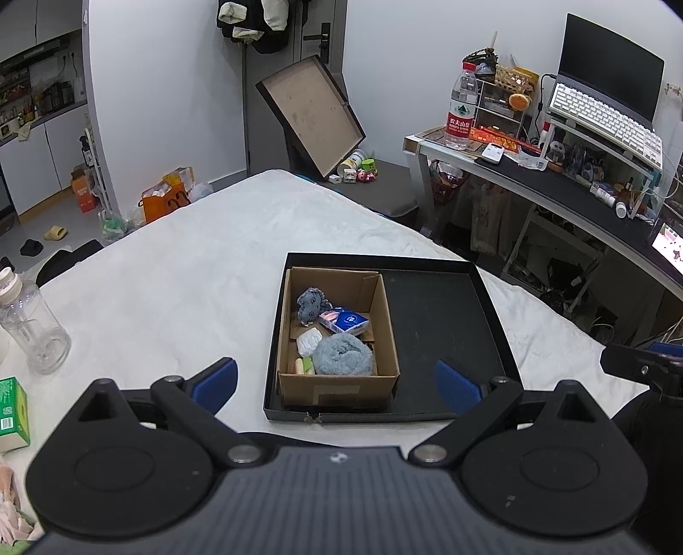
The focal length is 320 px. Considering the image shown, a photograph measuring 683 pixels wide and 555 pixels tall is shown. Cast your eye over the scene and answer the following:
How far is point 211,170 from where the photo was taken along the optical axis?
1.793 m

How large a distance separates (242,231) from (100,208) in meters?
1.687

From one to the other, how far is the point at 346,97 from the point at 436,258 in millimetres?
946

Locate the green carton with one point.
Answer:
(13, 412)

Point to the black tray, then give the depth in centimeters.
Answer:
[444,325], 58.2 centimeters

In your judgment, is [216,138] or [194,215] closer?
[194,215]

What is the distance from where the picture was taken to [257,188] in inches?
37.37

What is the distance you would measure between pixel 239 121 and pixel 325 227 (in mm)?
1447

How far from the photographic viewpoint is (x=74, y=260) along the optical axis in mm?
1055

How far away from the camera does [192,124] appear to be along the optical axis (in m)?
1.533

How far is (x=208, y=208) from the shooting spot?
859mm

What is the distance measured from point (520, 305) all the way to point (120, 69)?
6.190 feet

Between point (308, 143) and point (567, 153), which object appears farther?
point (308, 143)

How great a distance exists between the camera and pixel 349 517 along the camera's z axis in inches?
1.66

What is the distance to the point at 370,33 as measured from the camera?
3.288 feet

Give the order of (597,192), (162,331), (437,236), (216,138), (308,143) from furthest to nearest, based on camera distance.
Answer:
(216,138) → (437,236) → (308,143) → (597,192) → (162,331)

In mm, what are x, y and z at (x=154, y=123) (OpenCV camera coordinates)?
(-984, -868, 1346)

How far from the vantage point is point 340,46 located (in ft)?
3.672

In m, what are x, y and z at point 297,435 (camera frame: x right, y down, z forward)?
(-0.056, 0.214, 0.414)
